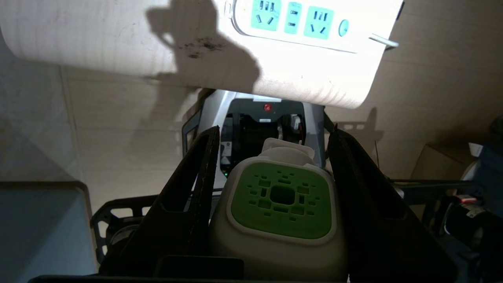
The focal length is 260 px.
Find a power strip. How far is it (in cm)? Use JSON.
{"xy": [316, 22], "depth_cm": 30.7}
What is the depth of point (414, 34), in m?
1.20
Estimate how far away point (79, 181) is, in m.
1.15
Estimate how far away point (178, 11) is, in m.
0.30
